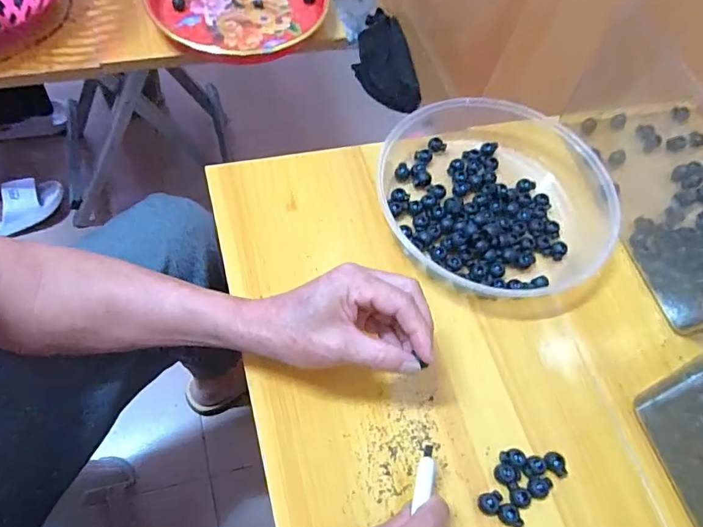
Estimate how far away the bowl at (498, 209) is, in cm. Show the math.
Edge pixels: (379, 194), (618, 194)
Real size ≈ 24.0 cm
Apparent size = 618 − 379 = 239 px
Focal length ≈ 480 px
Depth = focal length × real size ÷ apparent size = 480 × 24.0 ÷ 239 = 48.2 cm
